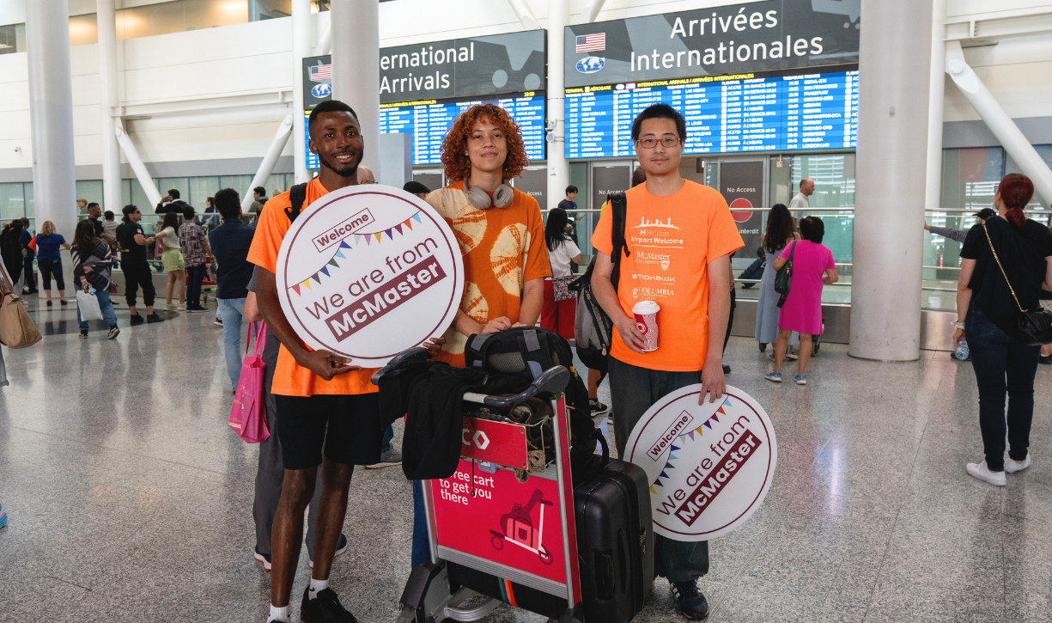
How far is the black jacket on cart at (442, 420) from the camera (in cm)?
182.4
